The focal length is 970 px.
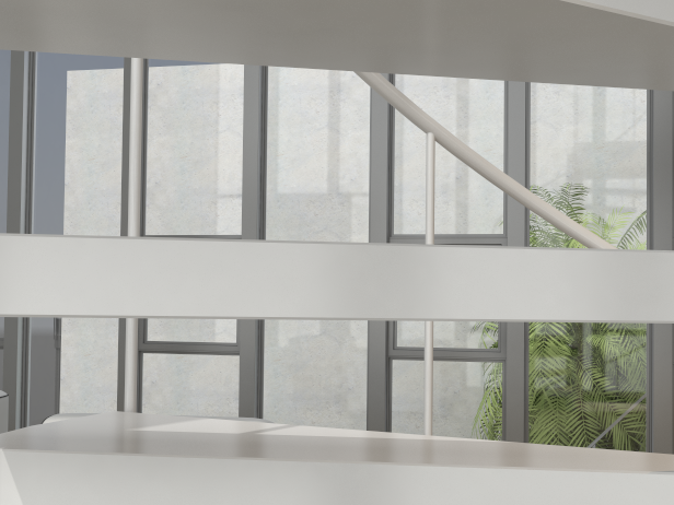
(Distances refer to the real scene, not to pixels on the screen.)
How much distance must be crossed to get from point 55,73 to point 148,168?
3.47 ft

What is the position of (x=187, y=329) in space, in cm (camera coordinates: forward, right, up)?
(695, -108, -56)

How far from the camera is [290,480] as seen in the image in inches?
37.1

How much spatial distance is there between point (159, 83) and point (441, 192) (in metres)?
2.23

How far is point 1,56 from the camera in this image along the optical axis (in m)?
7.37

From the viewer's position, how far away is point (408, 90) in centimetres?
671

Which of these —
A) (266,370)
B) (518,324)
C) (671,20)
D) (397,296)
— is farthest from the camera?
(266,370)

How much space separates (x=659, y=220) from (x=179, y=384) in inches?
136

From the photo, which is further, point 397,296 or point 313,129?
point 313,129

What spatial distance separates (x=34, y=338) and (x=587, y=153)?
13.7 ft

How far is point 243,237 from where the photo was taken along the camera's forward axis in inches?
267

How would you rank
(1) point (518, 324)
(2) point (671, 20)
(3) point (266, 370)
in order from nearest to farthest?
1. (2) point (671, 20)
2. (1) point (518, 324)
3. (3) point (266, 370)

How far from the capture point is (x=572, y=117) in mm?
6478

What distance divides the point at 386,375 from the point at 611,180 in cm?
196

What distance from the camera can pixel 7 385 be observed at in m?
7.09

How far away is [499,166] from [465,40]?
5.96m

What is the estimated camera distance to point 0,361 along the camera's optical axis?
7.24m

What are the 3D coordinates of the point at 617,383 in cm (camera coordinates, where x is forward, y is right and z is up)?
(633, 182, -85)

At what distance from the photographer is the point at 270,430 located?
3.79 ft

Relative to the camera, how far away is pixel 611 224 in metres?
6.39

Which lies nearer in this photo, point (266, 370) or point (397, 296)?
point (397, 296)

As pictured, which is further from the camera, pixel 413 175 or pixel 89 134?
pixel 89 134

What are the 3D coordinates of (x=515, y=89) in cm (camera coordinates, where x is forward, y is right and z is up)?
(645, 118, 108)
